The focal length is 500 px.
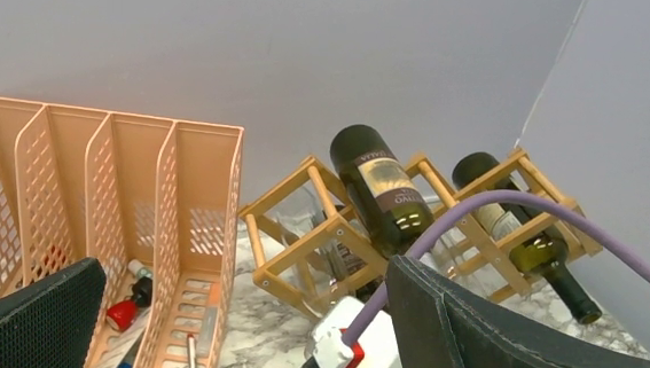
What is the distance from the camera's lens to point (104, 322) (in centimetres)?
63.1

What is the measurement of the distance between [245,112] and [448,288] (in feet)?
2.137

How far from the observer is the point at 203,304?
700 mm

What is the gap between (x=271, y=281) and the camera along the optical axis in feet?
1.840

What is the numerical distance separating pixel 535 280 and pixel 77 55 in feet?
2.209

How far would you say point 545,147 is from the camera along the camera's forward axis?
973 mm

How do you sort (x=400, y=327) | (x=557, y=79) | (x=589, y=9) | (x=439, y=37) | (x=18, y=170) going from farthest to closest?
1. (x=557, y=79)
2. (x=589, y=9)
3. (x=439, y=37)
4. (x=18, y=170)
5. (x=400, y=327)

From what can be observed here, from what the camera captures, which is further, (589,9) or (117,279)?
(589,9)

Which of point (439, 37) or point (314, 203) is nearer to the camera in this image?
point (314, 203)

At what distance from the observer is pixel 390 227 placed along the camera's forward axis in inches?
21.52

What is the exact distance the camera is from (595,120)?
0.878 m

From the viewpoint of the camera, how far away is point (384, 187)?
1.885 feet

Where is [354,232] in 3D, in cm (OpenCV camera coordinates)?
(3.1, 5.3, 54.8)

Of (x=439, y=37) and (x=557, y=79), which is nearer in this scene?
(x=439, y=37)

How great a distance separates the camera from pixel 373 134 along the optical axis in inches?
26.26

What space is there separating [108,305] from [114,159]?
0.203 metres

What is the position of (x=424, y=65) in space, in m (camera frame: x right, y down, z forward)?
(0.155, -0.187, 0.821)

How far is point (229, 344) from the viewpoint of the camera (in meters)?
0.663

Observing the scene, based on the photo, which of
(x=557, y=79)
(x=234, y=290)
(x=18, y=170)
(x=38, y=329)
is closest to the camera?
(x=38, y=329)

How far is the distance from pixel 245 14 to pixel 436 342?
1.987 ft

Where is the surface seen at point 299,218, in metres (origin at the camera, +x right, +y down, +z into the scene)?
(-0.038, 0.049, 0.705)

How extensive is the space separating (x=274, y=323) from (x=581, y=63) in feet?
2.192

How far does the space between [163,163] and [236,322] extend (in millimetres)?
270
